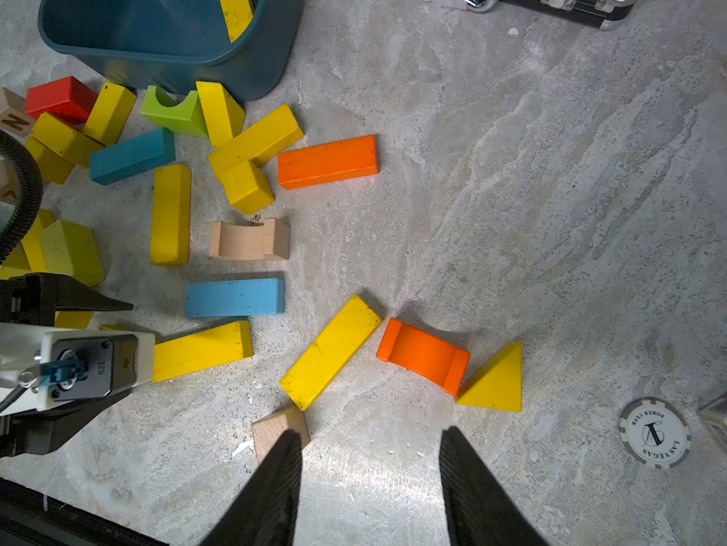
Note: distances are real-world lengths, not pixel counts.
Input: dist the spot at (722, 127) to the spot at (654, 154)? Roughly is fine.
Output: 2in.
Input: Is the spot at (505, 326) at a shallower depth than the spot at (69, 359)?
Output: No.
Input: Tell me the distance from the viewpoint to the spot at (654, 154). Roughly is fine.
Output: 10in.
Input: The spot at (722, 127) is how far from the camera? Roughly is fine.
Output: 9in.
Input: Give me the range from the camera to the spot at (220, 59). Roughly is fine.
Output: 10in.
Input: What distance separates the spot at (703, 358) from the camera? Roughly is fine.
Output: 8in.
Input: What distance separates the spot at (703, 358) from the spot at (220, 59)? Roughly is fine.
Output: 16in.
